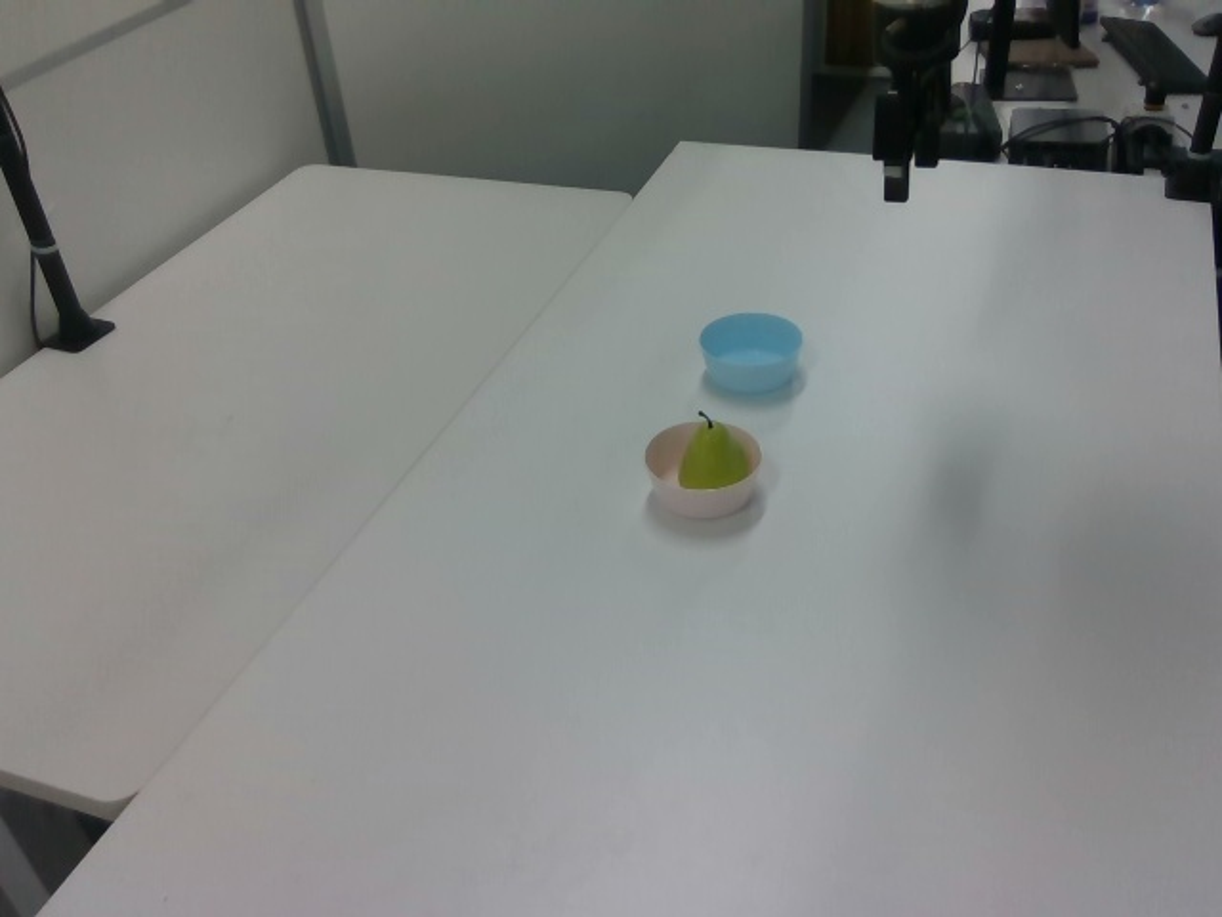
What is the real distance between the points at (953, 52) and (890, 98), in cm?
7.2
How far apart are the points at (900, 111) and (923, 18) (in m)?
0.078
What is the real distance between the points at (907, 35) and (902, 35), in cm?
0.5
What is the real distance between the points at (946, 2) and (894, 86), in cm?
7.8
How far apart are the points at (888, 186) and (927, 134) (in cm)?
10.1
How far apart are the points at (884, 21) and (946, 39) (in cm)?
5.4
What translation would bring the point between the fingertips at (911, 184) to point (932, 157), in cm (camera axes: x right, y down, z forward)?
2.6, -3.1, 2.2
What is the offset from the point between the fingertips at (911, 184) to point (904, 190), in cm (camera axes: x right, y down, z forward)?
-1.9, 1.6, -4.5
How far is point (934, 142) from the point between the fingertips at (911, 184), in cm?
5.2
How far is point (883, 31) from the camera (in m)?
1.006
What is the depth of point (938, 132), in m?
1.104
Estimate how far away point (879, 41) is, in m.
1.016
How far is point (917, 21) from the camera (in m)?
0.984
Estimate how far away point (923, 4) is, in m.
0.981
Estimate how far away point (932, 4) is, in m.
0.984
